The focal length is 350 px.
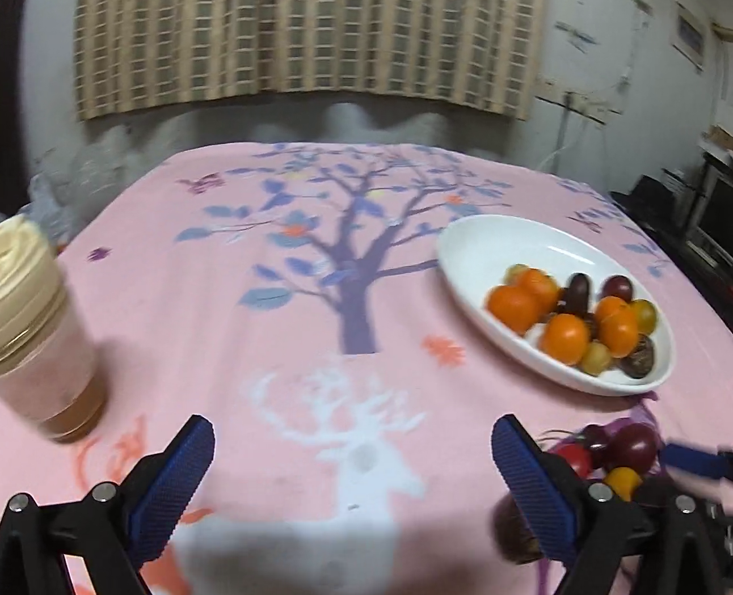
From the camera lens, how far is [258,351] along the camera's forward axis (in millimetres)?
224

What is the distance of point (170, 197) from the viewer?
1.303 feet

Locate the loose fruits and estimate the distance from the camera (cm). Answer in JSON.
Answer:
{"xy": [613, 452], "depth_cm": 16.2}

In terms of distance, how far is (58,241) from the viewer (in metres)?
0.748

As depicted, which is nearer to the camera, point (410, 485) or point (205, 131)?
point (410, 485)

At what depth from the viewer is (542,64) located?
871 mm

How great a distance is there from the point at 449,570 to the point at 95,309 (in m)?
0.316

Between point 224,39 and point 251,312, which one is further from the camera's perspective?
point 224,39

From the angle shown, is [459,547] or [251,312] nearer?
[459,547]

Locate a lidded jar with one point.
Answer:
(25, 330)

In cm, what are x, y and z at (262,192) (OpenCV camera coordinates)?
(-13.2, -13.6, 42.1)

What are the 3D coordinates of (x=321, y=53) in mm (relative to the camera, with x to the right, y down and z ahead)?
(-108, -644, 749)

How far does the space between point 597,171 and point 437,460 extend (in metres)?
1.397

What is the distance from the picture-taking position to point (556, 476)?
0.070 m

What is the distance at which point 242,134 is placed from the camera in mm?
964

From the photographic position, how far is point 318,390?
0.206 meters

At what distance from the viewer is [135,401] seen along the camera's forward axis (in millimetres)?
177

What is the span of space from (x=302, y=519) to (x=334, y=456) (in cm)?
4.0

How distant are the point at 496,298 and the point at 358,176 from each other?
0.325 meters
